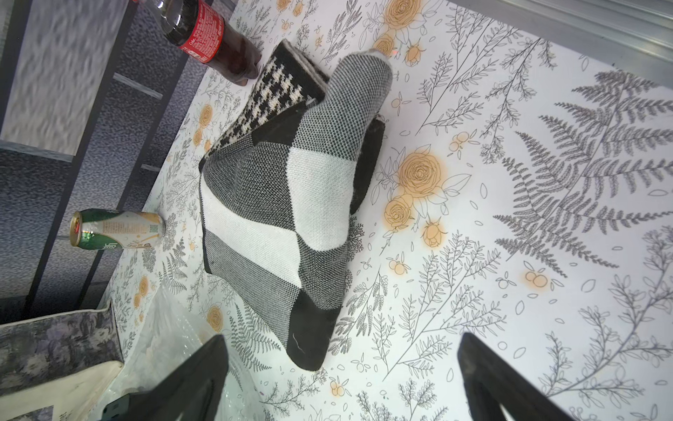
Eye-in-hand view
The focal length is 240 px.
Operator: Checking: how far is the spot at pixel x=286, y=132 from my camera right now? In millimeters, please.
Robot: The distance from the camera to the spot at pixel x=286, y=132 is 186 millimeters.
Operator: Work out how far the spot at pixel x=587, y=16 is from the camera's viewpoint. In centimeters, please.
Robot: The camera is separated from the spot at pixel x=587, y=16 by 19.0 centimeters.
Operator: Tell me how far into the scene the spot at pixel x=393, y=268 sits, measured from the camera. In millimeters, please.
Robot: The spot at pixel x=393, y=268 has a depth from the camera of 243 millimeters.
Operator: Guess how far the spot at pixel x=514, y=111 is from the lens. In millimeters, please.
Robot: The spot at pixel x=514, y=111 sits 203 millimeters from the camera.
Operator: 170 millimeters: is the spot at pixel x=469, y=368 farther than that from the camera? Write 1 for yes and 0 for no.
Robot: 0
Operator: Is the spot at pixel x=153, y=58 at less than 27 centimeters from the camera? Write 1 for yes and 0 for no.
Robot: 0
